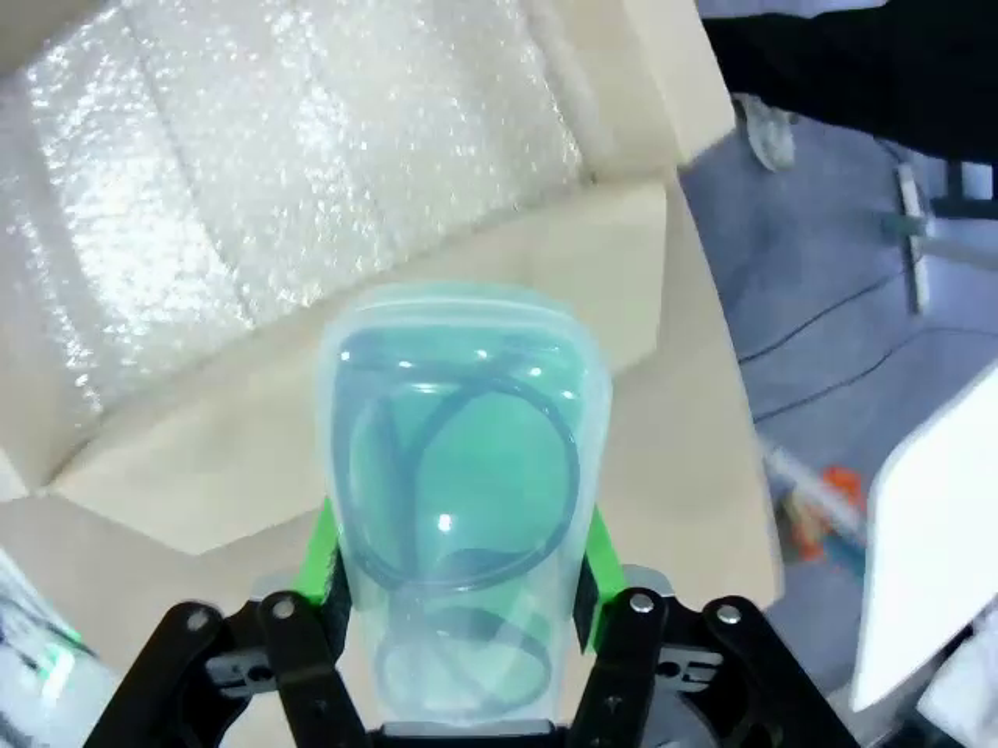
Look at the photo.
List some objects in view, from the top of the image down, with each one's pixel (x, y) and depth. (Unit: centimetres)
- white shoe: [769, 134], 117.9 cm
- bubble wrap: [180, 178], 27.0 cm

